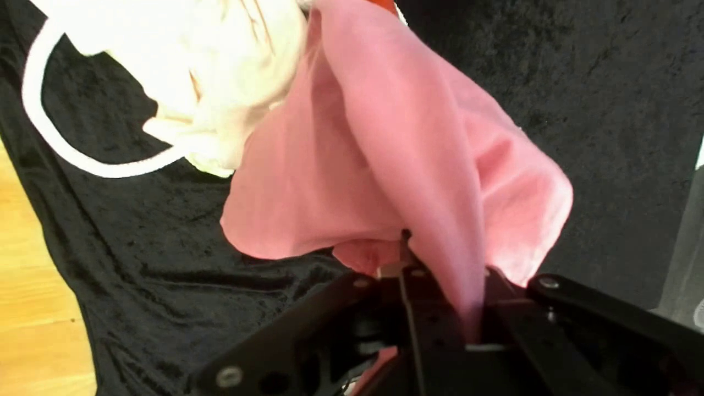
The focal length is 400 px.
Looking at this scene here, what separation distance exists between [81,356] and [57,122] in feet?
0.95

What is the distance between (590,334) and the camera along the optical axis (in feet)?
0.35

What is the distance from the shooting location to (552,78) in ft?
1.69

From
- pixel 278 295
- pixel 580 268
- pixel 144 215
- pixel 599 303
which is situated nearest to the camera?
pixel 599 303

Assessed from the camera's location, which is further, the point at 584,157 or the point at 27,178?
the point at 584,157

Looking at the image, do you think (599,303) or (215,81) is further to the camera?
(215,81)

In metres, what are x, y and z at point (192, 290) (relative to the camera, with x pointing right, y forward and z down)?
(-0.195, 0.490, 0.110)

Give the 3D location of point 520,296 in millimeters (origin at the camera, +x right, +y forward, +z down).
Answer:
(49, 119, 28)

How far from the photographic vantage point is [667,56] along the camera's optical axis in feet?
1.78

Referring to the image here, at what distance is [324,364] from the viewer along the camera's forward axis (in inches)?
4.13

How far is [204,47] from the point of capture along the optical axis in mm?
338

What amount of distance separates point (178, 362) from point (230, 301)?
111mm

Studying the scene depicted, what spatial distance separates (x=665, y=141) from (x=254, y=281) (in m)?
0.61

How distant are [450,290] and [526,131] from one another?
0.47m

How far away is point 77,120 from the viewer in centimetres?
40.8

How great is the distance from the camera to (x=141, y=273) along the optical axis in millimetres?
472

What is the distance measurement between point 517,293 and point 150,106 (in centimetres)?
41.4

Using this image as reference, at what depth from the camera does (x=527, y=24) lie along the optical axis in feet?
1.58

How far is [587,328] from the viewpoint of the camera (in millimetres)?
108

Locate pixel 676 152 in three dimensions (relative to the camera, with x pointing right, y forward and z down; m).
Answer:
(0.480, 0.600, -0.071)

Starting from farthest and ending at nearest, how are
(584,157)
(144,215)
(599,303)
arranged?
(584,157), (144,215), (599,303)

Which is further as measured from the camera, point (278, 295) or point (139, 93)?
point (278, 295)

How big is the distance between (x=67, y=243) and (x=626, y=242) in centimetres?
77.1
